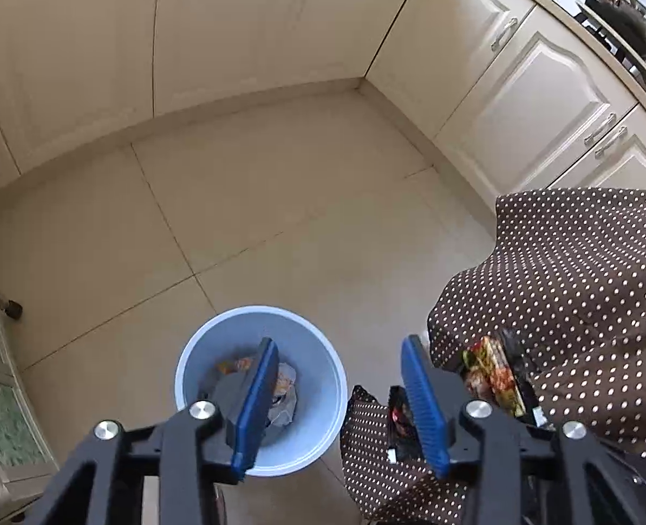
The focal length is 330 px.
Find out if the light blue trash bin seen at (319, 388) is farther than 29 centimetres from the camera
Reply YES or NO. YES
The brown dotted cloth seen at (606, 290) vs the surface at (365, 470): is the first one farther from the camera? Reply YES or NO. NO
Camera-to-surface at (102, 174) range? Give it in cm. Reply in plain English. That's 77.6 centimetres.
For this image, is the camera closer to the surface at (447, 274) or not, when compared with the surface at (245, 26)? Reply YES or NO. NO
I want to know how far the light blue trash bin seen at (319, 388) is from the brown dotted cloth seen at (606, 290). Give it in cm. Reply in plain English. Somewhere around 44.6 centimetres.
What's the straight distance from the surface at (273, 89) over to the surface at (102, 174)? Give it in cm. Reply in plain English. 62.8 centimetres
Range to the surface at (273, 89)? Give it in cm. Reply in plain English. Roughly 103.8 centimetres.
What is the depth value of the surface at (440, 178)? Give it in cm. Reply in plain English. The depth is 122.0 centimetres.
